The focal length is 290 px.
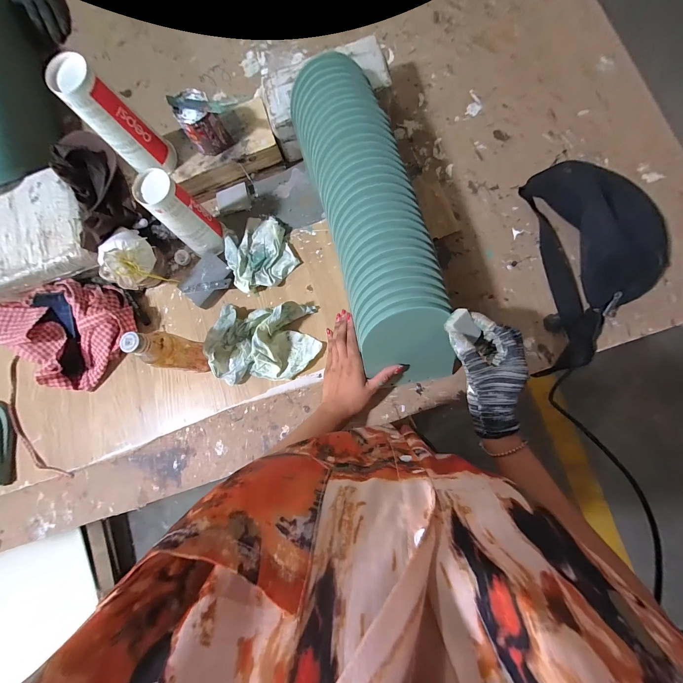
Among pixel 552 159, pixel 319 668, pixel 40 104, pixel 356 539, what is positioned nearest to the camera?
pixel 319 668

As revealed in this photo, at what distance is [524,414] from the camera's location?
4.272 feet

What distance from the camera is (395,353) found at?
20.39 inches

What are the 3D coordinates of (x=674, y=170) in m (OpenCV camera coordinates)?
(0.602, -0.309, 0.520)

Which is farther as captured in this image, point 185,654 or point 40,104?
point 40,104

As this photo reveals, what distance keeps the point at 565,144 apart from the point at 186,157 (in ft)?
2.409

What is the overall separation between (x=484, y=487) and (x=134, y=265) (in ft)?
2.050

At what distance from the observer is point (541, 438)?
4.223 feet

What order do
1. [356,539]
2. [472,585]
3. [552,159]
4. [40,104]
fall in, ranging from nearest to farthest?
1. [472,585]
2. [356,539]
3. [552,159]
4. [40,104]

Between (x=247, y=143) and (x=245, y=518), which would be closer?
(x=245, y=518)

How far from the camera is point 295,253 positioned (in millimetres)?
580

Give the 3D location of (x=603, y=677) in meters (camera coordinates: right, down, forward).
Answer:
(0.103, 0.132, 0.113)

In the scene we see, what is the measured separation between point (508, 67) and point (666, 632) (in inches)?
33.58

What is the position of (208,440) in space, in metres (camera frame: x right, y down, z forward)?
(-0.250, 0.185, 0.539)

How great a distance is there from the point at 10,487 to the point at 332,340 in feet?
2.405

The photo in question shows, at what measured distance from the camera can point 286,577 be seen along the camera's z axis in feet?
0.477

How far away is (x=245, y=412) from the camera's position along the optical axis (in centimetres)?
54.0

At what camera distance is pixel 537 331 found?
0.510 metres

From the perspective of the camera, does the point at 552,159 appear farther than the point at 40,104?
No

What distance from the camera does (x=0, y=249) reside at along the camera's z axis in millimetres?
552

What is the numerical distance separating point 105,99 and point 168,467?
0.599 m

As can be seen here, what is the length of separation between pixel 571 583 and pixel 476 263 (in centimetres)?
49.3

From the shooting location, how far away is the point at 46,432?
60.4 centimetres
